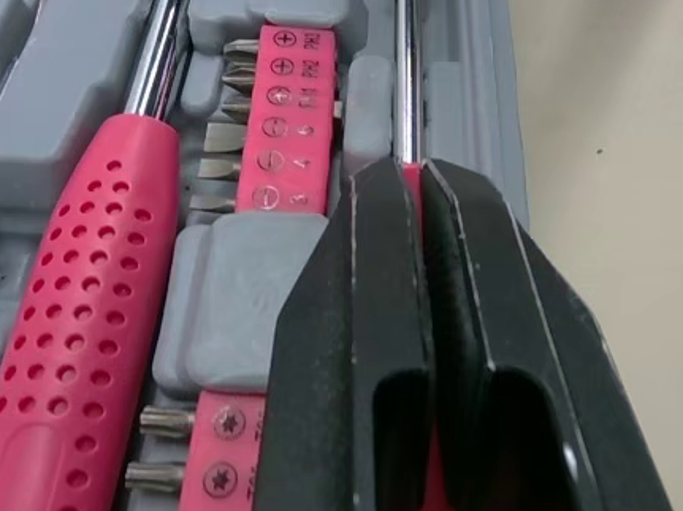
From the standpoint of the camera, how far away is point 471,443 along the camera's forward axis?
62 millimetres

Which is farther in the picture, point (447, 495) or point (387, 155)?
point (387, 155)

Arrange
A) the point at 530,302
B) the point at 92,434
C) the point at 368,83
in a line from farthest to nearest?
1. the point at 368,83
2. the point at 92,434
3. the point at 530,302

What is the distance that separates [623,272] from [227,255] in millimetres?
69

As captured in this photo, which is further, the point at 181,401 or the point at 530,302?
the point at 181,401

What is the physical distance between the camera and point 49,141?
0.361 ft

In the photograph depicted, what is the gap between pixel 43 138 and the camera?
0.361ft

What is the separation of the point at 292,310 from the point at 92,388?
35mm

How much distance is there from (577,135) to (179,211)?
0.08 metres

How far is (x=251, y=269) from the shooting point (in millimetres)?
96

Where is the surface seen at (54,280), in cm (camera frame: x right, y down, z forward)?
(-4.2, 0.4, 9.4)

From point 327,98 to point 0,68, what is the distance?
0.07 metres

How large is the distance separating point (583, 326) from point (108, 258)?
0.07 meters

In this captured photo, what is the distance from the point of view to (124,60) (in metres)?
0.12

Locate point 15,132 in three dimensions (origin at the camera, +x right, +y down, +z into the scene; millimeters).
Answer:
(-57, -22, 111)

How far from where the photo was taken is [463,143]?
0.11 metres

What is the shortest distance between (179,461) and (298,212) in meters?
0.04

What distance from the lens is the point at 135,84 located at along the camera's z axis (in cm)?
11.8

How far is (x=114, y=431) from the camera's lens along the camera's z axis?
90mm

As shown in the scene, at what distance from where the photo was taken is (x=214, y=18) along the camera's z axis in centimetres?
12.4

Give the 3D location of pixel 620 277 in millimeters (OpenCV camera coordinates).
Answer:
(50, 4, 108)

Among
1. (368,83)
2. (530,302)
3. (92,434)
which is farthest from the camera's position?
(368,83)

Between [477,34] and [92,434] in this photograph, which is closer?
[92,434]
